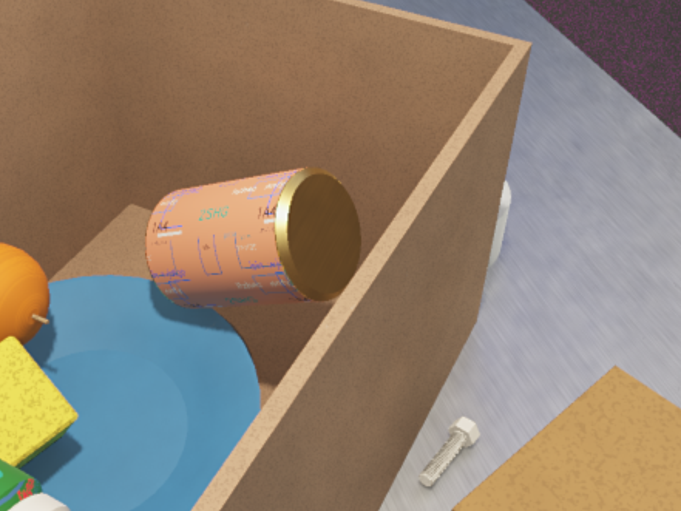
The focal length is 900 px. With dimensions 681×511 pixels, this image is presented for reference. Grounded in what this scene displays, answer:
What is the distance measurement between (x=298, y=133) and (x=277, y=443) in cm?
33.0

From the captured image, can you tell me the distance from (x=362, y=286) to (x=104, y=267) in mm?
368

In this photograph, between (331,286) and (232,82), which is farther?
(232,82)

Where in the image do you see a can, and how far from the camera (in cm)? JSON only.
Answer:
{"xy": [255, 241], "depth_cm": 47.4}

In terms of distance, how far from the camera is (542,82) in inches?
35.10

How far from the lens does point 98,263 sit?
672 millimetres

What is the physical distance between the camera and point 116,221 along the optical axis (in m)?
0.708

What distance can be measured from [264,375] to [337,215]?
147mm

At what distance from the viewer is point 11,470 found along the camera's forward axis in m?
0.381

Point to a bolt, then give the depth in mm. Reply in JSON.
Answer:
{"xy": [457, 440], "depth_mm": 551}

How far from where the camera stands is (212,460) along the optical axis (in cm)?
50.0

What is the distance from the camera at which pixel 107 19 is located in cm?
61.5

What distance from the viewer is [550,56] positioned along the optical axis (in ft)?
3.052

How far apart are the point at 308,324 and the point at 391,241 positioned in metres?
0.271

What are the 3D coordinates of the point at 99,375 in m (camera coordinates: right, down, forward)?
(-0.147, 0.074, 0.547)

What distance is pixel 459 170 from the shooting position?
432mm

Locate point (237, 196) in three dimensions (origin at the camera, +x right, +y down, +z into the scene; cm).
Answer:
(-5.7, -3.2, 49.3)

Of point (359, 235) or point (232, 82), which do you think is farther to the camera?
point (232, 82)
